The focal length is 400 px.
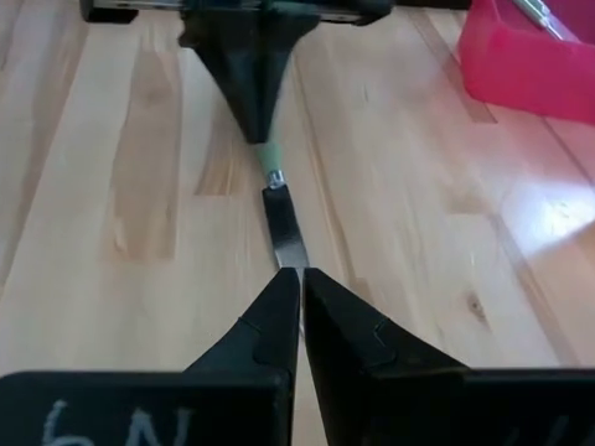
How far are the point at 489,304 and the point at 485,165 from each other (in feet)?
0.401

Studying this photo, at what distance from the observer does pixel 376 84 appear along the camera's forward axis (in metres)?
0.364

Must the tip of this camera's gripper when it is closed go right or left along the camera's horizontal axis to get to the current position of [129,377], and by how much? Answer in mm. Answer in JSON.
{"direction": "left", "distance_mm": 18}

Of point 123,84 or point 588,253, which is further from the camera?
point 123,84

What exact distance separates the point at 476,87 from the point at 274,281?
1.117ft

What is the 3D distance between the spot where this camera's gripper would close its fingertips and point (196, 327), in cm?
11.5

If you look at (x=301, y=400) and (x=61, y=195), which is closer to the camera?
(x=301, y=400)

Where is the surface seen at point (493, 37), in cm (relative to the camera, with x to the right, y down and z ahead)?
(15.5, -14.7, 33.1)

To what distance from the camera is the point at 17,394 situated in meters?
0.032

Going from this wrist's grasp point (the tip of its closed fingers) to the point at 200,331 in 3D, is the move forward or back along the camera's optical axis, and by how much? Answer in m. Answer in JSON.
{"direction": "forward", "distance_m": 0.094}

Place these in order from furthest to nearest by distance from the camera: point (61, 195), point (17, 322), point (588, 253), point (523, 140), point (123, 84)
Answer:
point (523, 140) → point (123, 84) → point (588, 253) → point (61, 195) → point (17, 322)

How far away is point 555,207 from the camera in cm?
30.3

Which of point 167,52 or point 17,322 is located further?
point 167,52

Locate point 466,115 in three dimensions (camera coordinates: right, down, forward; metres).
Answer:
(0.143, -0.091, 0.355)

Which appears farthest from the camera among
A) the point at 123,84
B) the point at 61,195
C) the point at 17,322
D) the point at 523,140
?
the point at 523,140

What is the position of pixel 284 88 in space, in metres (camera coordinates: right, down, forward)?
(-0.012, -0.113, 0.340)

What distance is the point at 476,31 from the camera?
0.371 m

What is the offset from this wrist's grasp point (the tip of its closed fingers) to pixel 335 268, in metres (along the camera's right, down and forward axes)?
(0.019, 0.008, 0.131)

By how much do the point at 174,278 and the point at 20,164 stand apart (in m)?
0.133

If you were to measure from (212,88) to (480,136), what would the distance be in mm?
221

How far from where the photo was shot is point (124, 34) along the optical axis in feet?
1.163

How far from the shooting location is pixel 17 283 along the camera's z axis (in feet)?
0.660

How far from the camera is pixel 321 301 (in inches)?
3.39

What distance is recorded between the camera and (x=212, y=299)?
0.708 feet

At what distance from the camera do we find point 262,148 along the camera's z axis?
0.959 feet

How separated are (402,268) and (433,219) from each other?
0.048 meters

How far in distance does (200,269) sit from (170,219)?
0.039m
